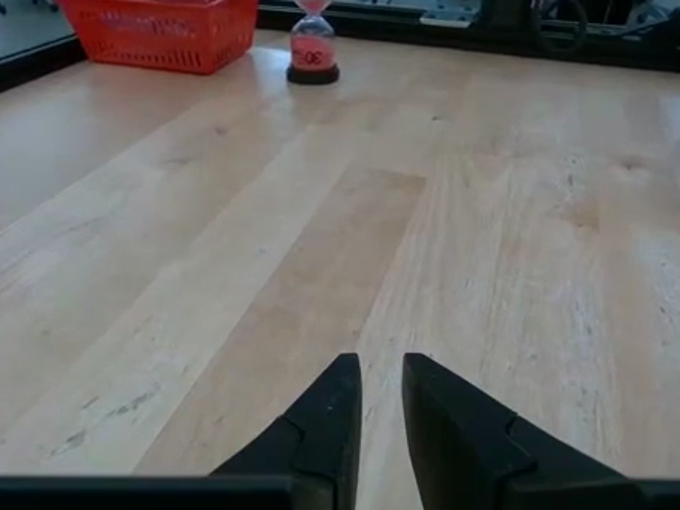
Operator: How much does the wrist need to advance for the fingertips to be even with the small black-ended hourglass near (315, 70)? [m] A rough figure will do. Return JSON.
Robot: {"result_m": 0.35}
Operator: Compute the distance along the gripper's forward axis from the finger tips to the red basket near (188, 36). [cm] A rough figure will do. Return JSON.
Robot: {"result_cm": 36}
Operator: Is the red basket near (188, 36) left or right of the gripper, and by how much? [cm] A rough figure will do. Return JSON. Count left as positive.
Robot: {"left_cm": 13}
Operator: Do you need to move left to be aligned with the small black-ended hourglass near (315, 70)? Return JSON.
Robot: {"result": true}
